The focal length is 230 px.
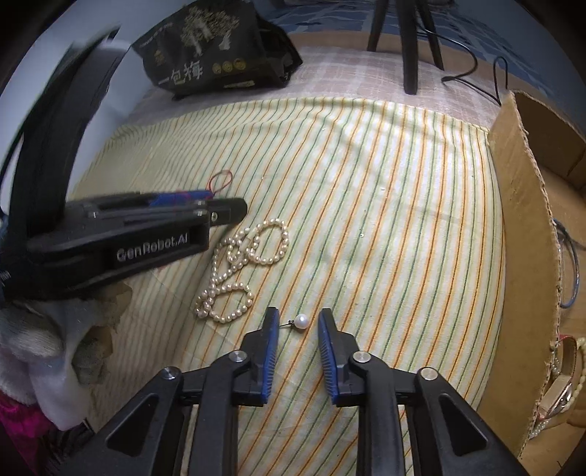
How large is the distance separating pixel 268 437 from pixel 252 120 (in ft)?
0.87

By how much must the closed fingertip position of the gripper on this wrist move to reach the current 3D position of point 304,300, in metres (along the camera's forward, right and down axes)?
(0.002, 0.005, -0.009)

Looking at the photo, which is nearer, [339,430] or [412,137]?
[339,430]

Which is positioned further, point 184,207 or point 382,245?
point 382,245

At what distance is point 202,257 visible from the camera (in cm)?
15.9

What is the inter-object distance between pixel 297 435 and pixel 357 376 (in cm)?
8.3

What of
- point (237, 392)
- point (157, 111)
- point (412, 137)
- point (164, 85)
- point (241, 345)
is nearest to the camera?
point (237, 392)

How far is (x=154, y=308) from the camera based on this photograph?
157mm

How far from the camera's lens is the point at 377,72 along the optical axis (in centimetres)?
18.8

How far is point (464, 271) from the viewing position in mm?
110

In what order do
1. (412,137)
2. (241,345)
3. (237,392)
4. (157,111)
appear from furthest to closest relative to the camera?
1. (157,111)
2. (412,137)
3. (241,345)
4. (237,392)

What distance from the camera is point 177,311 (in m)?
0.15

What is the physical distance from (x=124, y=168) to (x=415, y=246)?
1.178ft

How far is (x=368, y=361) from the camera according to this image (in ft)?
0.23

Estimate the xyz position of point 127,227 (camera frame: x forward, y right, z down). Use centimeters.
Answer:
(6.4, -6.0, -1.0)

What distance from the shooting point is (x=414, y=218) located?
5.08 inches

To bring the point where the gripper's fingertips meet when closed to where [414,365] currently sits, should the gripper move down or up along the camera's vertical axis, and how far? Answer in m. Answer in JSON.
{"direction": "down", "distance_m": 0.026}

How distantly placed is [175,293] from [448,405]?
7.03 inches

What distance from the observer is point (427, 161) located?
0.14 m

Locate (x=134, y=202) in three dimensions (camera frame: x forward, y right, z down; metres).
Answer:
(0.124, -0.110, -0.036)

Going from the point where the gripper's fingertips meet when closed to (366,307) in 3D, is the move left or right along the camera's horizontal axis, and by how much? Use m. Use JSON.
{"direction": "right", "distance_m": 0.040}

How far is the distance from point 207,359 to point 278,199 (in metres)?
0.12

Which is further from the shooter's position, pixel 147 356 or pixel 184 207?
pixel 147 356

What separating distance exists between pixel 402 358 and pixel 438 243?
0.07 metres

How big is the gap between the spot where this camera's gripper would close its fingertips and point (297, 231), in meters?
0.05

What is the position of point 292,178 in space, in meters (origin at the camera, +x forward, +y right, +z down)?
(0.159, -0.002, -0.056)

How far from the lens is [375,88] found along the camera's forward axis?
17.8 centimetres
